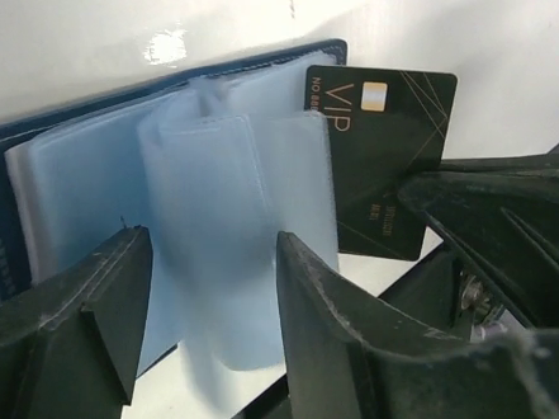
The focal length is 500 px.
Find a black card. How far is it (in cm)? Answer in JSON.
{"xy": [388, 114], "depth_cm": 18.7}
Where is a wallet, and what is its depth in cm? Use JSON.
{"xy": [211, 158], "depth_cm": 14.9}
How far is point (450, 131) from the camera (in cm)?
30.6
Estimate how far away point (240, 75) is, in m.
0.18
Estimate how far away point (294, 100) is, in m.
0.19
